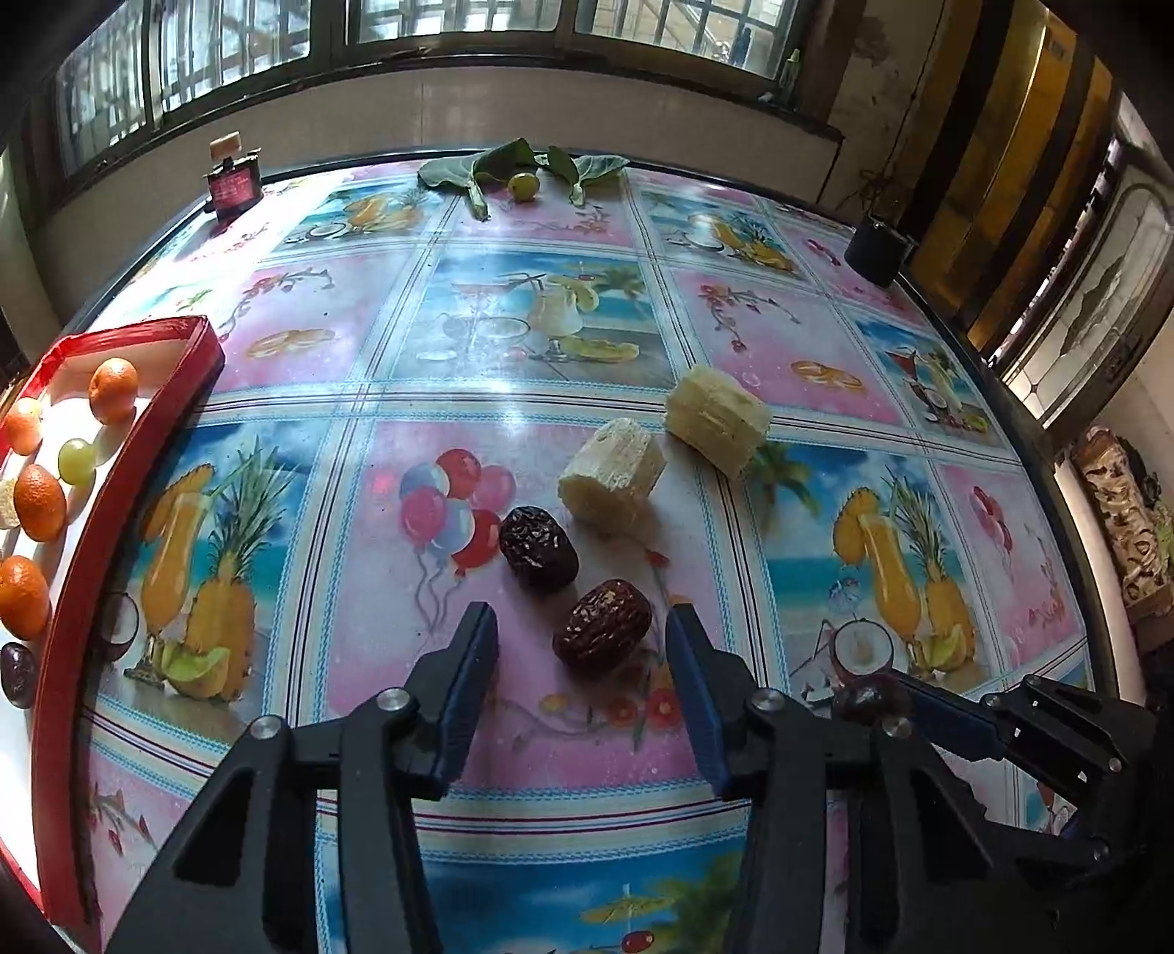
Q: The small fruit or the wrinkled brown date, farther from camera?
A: small fruit
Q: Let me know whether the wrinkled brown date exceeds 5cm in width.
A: Nope
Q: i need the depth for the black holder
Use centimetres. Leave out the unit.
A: 31.4
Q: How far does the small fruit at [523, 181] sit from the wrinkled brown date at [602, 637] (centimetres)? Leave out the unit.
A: 33.9
